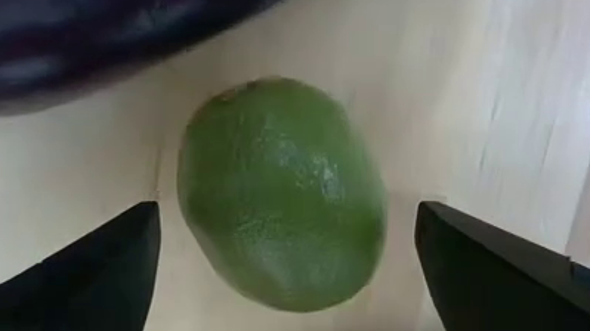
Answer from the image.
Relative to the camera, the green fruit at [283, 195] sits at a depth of 100 mm.
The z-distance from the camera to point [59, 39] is 90 mm.
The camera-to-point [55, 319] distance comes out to 59 mm.
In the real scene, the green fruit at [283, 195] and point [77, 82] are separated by 49 mm, point to point.
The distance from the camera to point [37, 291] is 63 mm.
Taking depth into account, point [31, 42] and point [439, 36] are 108 mm apart.
